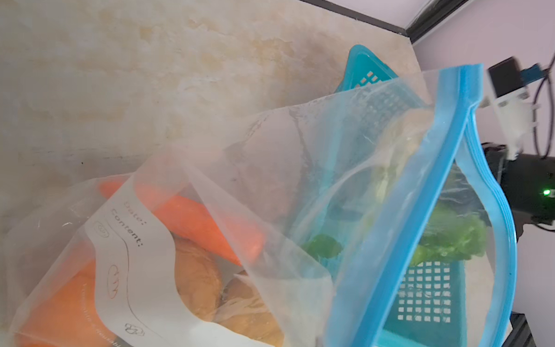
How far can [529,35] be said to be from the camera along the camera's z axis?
58.7cm

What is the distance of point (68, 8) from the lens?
14.09 inches

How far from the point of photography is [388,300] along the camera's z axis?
7.5cm

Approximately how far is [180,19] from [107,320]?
1.114 feet

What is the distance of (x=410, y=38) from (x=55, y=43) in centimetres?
72.2

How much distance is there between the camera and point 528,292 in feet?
2.066

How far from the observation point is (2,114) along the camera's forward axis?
0.997 ft

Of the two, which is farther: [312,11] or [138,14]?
[312,11]

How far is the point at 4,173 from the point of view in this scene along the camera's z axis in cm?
29.1

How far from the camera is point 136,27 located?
38.8 centimetres

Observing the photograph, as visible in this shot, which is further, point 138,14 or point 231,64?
point 231,64

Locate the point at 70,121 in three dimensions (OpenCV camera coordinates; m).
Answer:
(-0.183, -0.044, 0.325)

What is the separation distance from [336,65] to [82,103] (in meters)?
0.387

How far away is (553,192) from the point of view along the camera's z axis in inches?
9.35

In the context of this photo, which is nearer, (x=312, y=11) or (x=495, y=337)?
(x=495, y=337)

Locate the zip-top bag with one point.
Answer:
(270, 145)

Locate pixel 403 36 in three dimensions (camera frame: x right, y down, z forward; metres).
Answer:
(0.321, -0.324, 0.743)

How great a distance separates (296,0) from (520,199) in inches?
18.49
